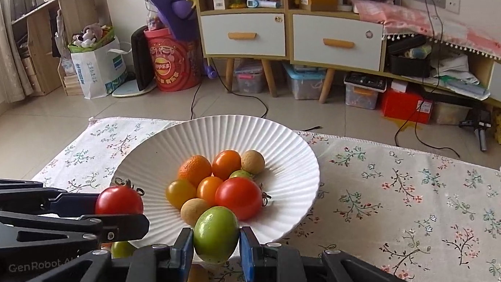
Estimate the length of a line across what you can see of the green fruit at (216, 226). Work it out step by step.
Actual size ≈ 3.0 cm
Endpoints: (216, 206), (216, 263)
Size in pixels = 263 − 206 = 57 px
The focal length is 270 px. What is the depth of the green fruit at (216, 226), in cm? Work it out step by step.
Distance from the camera = focal length × actual size / size in pixels = 270 × 3.0 / 57 = 14.2 cm
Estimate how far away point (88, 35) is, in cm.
126.1
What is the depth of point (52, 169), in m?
0.379
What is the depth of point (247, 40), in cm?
101.2
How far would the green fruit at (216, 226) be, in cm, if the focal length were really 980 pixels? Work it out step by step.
Distance from the camera = focal length × actual size / size in pixels = 980 × 3.0 / 57 = 51.6 cm
